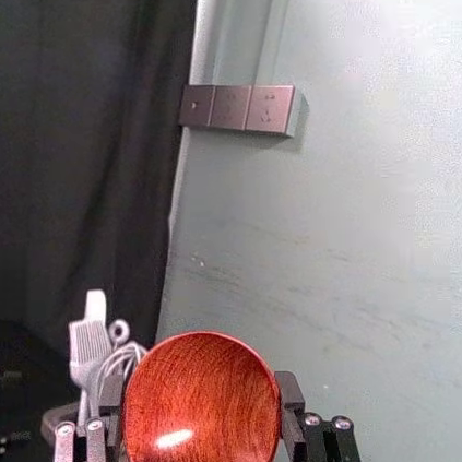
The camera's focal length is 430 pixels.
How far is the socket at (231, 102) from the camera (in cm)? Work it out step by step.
Physical size: about 8.3 cm
Opposite edges: (227, 128), (234, 86)
Apparent size = sqrt((234 - 227)^2 + (128 - 86)^2) = 43 px
Distance from the camera = focal length * physical size / apparent size = 430 * 8.3 / 43 = 83.0 cm
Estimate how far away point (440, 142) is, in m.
0.650
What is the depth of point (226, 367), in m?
0.166
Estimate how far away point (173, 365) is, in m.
0.167
